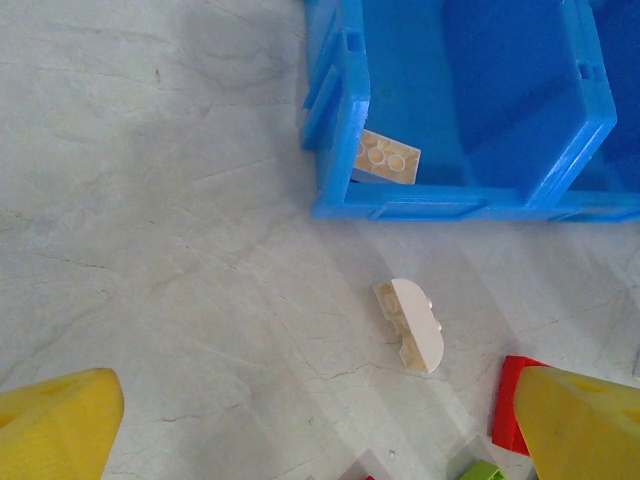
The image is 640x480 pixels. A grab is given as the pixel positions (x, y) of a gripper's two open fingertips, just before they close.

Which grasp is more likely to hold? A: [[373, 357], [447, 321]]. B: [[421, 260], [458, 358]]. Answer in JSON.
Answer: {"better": "A", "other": "misses"}

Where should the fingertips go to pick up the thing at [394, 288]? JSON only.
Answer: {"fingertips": [[384, 272], [420, 375]]}

